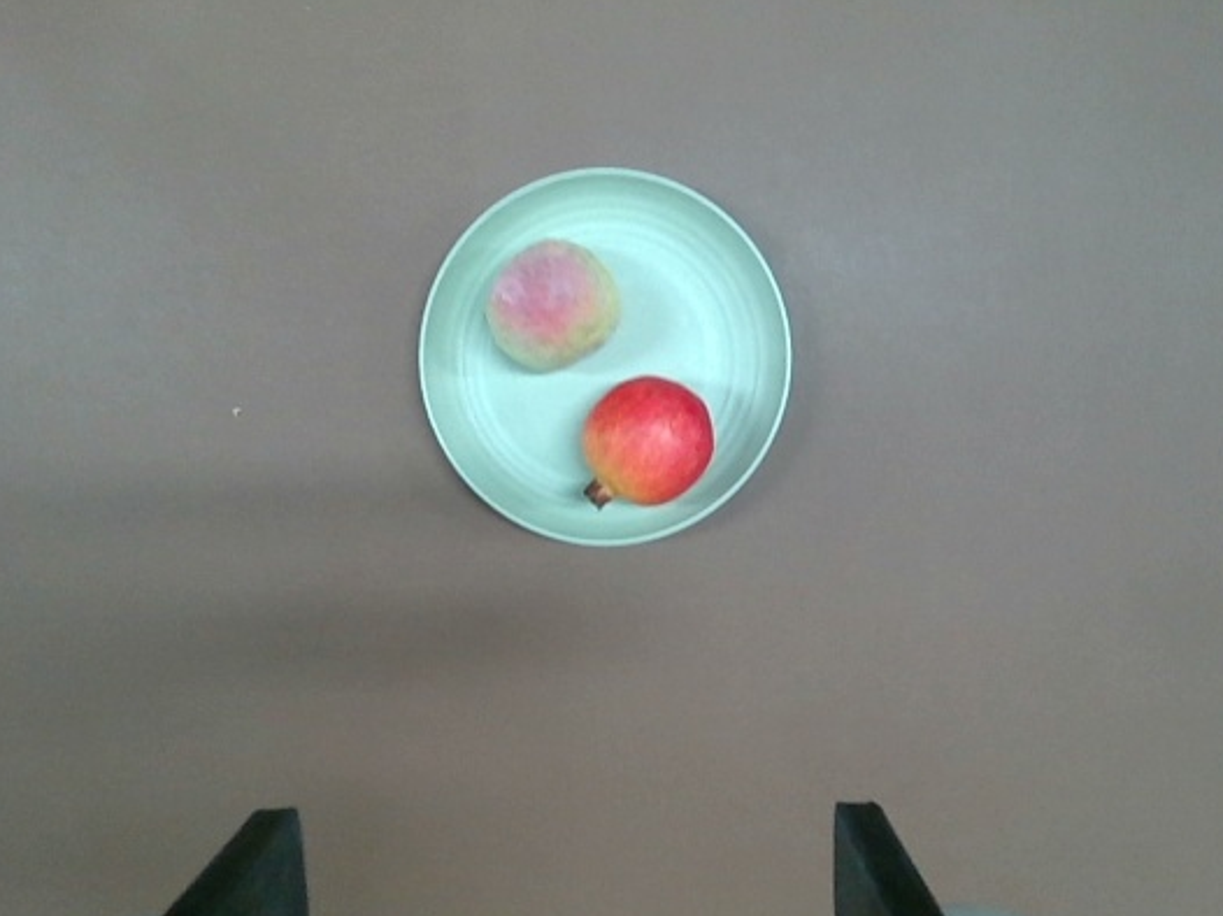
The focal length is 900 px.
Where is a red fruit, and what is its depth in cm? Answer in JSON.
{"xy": [647, 435], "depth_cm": 50.4}
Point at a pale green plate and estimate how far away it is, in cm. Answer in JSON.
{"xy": [703, 324], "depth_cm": 56.2}
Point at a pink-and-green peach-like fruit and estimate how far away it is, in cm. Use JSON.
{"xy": [554, 301], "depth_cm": 49.8}
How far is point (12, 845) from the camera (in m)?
0.616
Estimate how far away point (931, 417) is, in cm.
57.3
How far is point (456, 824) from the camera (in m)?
0.613
